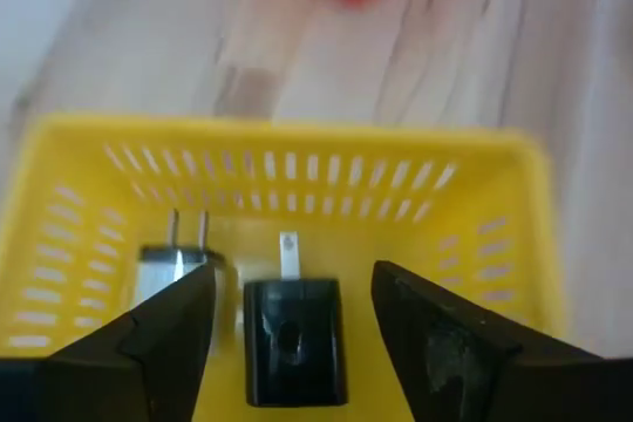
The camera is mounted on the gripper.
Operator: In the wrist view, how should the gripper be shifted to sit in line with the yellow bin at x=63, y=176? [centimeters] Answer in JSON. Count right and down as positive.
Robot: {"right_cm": -7.9, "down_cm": -2.3}
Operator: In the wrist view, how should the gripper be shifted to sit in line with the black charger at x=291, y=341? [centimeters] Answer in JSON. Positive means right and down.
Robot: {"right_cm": -0.2, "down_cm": 2.1}
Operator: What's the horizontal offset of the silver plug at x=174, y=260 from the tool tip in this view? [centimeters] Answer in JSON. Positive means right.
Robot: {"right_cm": -4.0}
